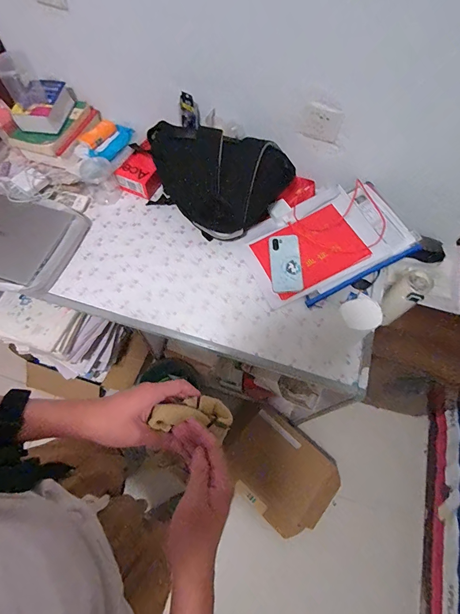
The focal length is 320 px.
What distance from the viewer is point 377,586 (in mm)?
1473

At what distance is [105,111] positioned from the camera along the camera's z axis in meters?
1.08

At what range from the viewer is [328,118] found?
0.83m

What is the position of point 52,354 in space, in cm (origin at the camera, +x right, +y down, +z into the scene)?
(-58.2, 15.4, 106.0)

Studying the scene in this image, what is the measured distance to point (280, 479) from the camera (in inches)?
52.87

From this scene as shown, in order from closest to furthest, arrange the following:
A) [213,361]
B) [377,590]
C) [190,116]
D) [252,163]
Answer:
[252,163]
[190,116]
[213,361]
[377,590]

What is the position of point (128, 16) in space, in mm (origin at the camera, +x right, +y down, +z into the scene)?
(-273, -784, 870)

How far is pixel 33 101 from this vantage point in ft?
3.09

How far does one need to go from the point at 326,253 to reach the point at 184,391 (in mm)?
605

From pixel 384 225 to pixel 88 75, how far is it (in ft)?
3.28

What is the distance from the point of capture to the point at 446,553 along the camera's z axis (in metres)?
1.17

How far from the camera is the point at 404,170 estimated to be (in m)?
1.01

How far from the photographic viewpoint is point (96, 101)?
1.05 meters

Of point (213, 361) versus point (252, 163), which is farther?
point (213, 361)

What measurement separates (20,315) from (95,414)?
0.90 meters

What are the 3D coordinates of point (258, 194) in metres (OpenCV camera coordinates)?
(0.075, -0.297, 0.849)

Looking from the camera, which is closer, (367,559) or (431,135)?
(431,135)

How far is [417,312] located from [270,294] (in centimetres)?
77.9

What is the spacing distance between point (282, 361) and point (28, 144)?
3.164 ft

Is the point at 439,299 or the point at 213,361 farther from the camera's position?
the point at 213,361

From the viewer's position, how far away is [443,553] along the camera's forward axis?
3.863ft

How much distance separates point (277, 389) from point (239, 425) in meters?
0.42

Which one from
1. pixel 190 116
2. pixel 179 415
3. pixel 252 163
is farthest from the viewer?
pixel 190 116
